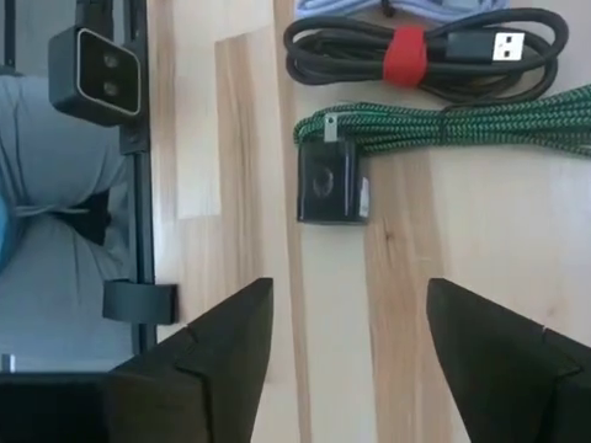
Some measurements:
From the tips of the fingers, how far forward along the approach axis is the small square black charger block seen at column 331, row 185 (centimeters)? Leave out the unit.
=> 9
